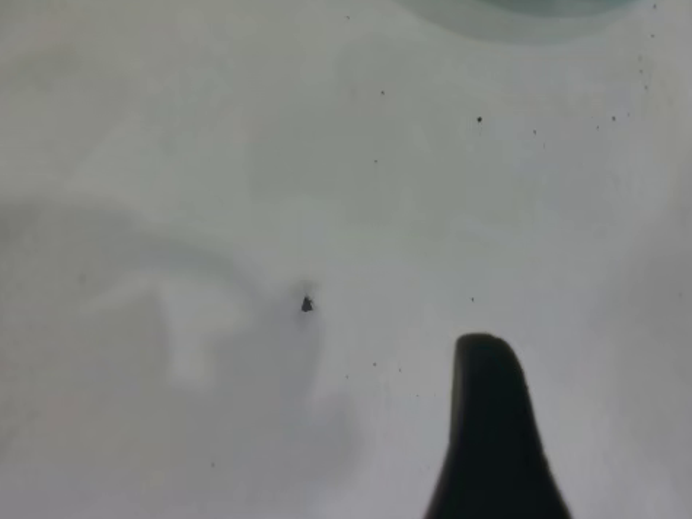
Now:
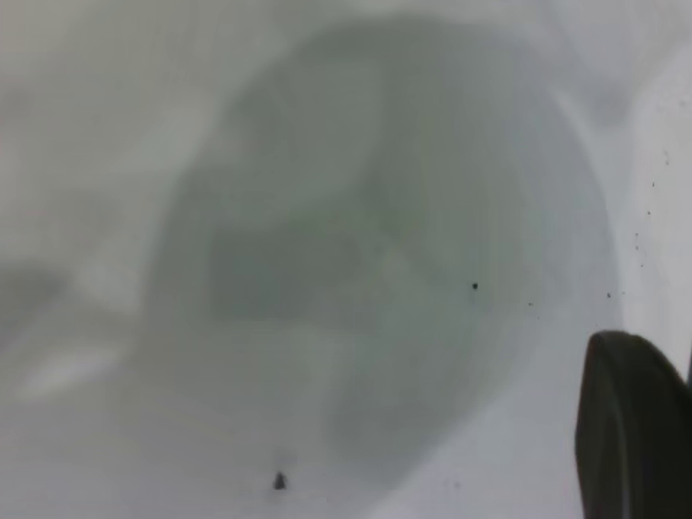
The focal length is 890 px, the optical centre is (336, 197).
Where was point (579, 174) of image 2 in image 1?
[577, 8]
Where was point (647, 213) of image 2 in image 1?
[650, 40]
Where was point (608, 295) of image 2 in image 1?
[613, 122]
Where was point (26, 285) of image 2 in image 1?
[64, 158]
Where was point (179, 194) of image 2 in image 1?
[190, 65]
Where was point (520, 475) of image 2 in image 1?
[536, 293]
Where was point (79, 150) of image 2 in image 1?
[93, 33]
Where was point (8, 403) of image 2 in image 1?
[63, 260]
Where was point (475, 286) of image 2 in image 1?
[480, 125]
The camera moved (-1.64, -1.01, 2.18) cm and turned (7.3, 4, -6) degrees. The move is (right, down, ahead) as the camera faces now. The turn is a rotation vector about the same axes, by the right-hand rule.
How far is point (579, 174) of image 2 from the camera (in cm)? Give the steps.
In image 1: (577, 8)
Lens distortion: small
Without the rotation = (577, 8) rotated by (-7.3, -4, 6) degrees = (520, 148)
Parallax in x = 520 - 579 = -59 px
Pixels from centre = 520 - 336 = 184 px
Depth = (focal length · move right - pixels from centre · move ahead) / parallax = (890 · (-1.64) - 184 · 2.18) / (-59) = (-1459.6 - 401.12) / (-59) = -1860.72 / (-59) = 31.5 cm
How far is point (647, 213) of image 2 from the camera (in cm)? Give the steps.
In image 1: (650, 40)
Lens distortion: small
Without the rotation = (650, 40) rotated by (-7.3, -4, 6) degrees = (587, 186)
Parallax in x = 587 - 647 = -60 px
Pixels from centre = 587 - 336 = 251 px
Depth = (focal length · move right - pixels from centre · move ahead) / parallax = (890 · (-1.64) - 251 · 2.18) / (-60) = (-1459.6 - 547.18) / (-60) = -2006.78 / (-60) = 33.4 cm
